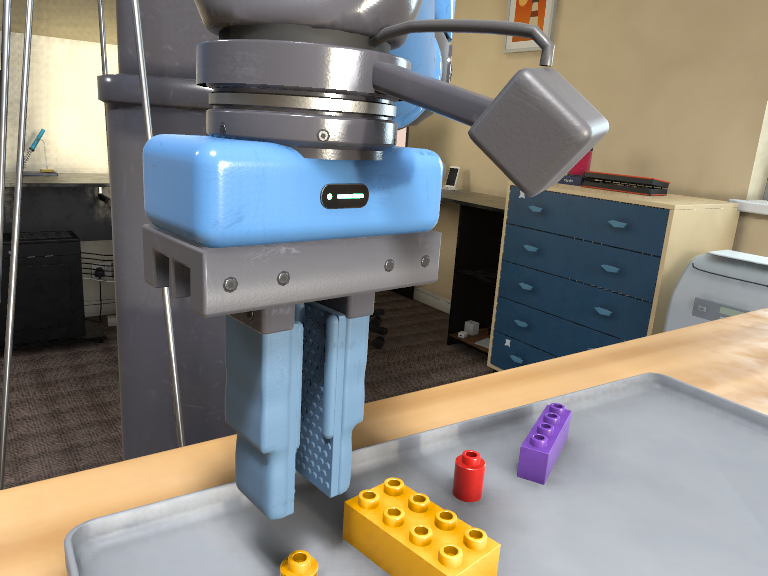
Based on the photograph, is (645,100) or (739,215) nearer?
(739,215)

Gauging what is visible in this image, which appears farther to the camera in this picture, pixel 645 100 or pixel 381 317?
pixel 381 317

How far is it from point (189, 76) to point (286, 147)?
52.6 cm

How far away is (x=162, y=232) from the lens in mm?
193

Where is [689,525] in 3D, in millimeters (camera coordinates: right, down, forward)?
(154, 120, 308)

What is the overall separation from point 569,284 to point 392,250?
2257mm

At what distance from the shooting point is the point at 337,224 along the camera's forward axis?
19.6 centimetres

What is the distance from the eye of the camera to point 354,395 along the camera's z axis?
0.764 ft

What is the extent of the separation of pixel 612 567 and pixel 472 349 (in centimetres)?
283.1

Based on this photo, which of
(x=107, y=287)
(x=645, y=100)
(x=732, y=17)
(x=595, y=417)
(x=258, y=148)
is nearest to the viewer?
(x=258, y=148)

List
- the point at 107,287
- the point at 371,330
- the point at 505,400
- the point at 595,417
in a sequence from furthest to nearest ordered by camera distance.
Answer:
1. the point at 107,287
2. the point at 371,330
3. the point at 505,400
4. the point at 595,417

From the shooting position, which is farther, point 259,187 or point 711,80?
point 711,80

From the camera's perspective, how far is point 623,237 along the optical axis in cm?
214.7

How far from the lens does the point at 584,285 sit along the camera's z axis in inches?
90.56

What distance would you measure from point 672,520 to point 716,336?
1.277ft

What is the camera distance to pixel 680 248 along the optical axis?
206.5cm

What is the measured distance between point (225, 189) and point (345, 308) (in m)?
0.070

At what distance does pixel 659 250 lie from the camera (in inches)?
80.35

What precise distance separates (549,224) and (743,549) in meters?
2.203

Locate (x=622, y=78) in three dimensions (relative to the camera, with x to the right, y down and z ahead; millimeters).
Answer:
(1014, -891, 2597)

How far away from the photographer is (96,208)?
2.913 meters

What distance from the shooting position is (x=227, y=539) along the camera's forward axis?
275mm

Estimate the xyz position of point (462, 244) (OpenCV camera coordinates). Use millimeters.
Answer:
(385, -213, 2994)
